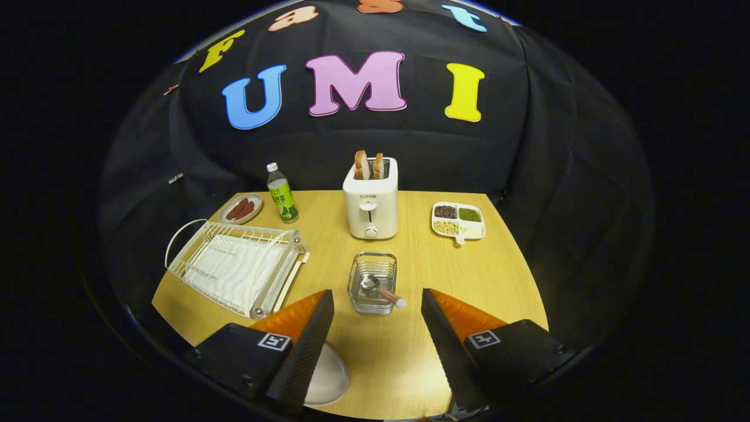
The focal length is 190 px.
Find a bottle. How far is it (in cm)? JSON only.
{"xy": [279, 189], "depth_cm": 47.2}
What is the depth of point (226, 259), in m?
0.40
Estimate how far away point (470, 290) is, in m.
0.34
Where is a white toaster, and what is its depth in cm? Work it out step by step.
Location: (371, 195)
Edge pixels: (345, 198), (397, 198)
Size in pixels = 397 - 345 = 52 px
Actual size ≈ 11.2 cm
Depth = focal length * actual size / size in pixels = 190 * 11.2 / 52 = 40.9 cm
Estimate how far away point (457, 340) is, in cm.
7.1
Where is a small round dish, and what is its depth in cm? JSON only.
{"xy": [254, 198], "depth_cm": 65.9}
